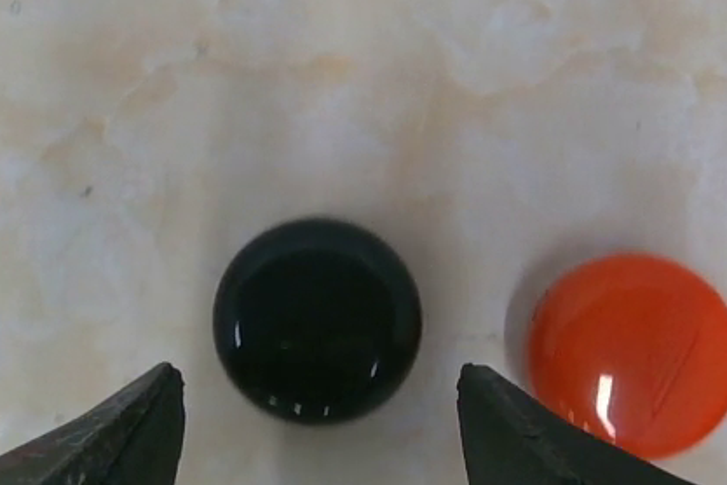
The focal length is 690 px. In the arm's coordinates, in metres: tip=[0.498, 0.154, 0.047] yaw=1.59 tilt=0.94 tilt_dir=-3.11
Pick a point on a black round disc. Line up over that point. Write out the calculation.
Black round disc: at (318, 304)
Going straight down, the gripper lands at: (326, 376)
Gap right in the image ~ -0.002 m
Gap up in the image ~ 0.016 m
Image right, in the arm's axes = (cos(yaw), sin(yaw)) = (cos(1.59), sin(1.59)) = (-0.019, 1.000)
Image up, in the arm's axes = (-sin(yaw), cos(yaw)) = (-1.000, -0.019)
Move = gap right * image right + gap up * image up = -0.002 * (-0.019, 1.000) + 0.016 * (-1.000, -0.019) = (-0.016, -0.002) m
Target = tip + move = (0.498, 0.154) + (-0.016, -0.002) = (0.482, 0.152) m
Length of the move = sqrt((-0.016)**2 + (-0.002)**2) = 0.016 m
Lined up before moving (within 0.02 m)? 0.016 < 0.02, so yes
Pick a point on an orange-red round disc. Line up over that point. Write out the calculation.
Orange-red round disc: at (635, 344)
Going straight down, the gripper lands at: (326, 376)
Gap right in the image ~ 0.069 m
Gap up in the image ~ 0.008 m
Image right, in the arm's axes = (cos(yaw), sin(yaw)) = (cos(1.59), sin(1.59)) = (-0.019, 1.000)
Image up, in the arm's axes = (-sin(yaw), cos(yaw)) = (-1.000, -0.019)
Move = gap right * image right + gap up * image up = 0.069 * (-0.019, 1.000) + 0.008 * (-1.000, -0.019) = (-0.009, 0.069) m
Target = tip + move = (0.498, 0.154) + (-0.009, 0.069) = (0.489, 0.223) m
Length of the move = sqrt((-0.009)**2 + 0.069**2) = 0.070 m
Lined up before moving (within 0.02 m)? 0.070 >= 0.02, so no
